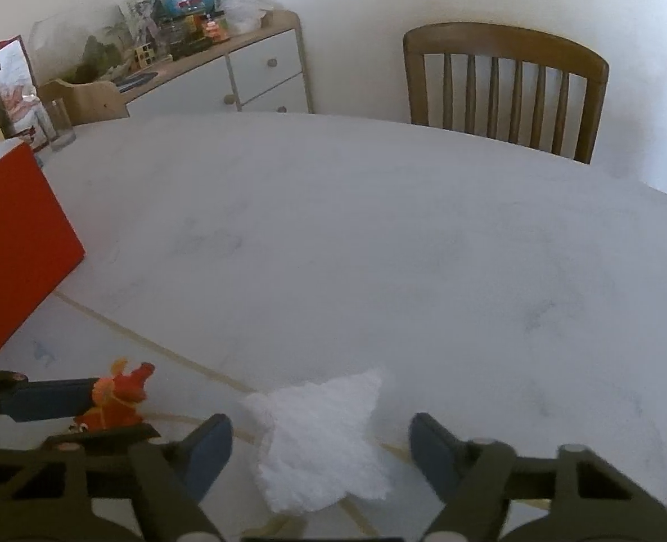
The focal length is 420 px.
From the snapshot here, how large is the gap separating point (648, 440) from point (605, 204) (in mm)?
187

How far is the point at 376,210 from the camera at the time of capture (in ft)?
0.902

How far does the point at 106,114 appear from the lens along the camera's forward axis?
2.035 ft

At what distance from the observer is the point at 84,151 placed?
19.94 inches

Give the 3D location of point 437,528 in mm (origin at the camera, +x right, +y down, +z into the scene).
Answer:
(17, 41, 57)

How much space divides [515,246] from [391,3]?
0.881 meters

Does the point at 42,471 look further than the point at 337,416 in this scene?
No

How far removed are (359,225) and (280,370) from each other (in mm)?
114

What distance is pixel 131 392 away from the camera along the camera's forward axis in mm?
160

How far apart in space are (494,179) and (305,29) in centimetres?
92.2

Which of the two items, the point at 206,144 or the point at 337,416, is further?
the point at 206,144

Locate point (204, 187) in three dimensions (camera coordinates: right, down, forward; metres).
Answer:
(-0.107, -0.073, 0.338)

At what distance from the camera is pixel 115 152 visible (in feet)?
1.523

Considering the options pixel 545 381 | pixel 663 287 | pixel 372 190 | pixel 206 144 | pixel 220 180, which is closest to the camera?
pixel 545 381

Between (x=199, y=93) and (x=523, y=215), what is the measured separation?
0.708m

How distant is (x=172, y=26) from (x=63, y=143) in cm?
47.1

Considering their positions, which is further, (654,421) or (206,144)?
(206,144)

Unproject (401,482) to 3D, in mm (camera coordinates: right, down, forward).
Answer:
(25, 75, 135)

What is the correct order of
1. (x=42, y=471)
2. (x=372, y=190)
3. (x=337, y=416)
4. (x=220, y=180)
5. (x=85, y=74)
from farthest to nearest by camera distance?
(x=85, y=74), (x=220, y=180), (x=372, y=190), (x=337, y=416), (x=42, y=471)

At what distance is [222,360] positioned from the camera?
0.647ft

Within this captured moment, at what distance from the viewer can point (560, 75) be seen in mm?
723

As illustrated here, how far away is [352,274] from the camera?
0.232m

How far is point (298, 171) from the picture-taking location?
33.0 centimetres
